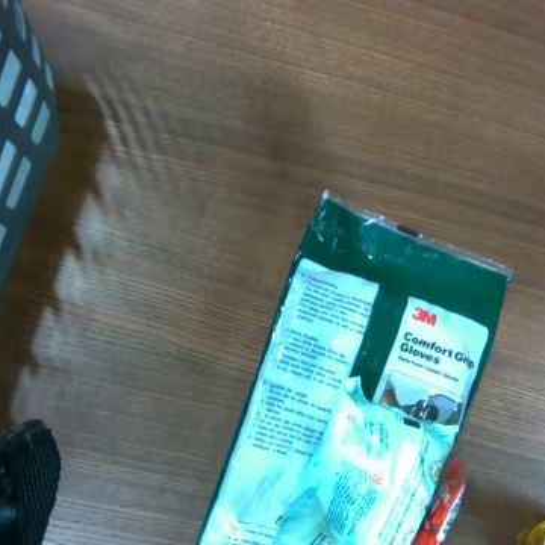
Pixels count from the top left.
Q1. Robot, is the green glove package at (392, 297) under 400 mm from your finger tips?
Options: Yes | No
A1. Yes

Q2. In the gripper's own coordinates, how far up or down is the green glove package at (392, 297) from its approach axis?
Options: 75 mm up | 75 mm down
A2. 75 mm down

